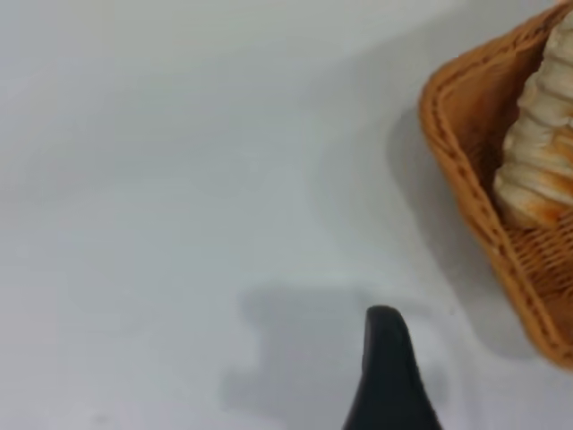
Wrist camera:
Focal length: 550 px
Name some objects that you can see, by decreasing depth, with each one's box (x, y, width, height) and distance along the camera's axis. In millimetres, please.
1. brown wicker basket: [420, 2, 153, 367], 375 mm
2. bread loaf: [493, 13, 80, 215], 355 mm

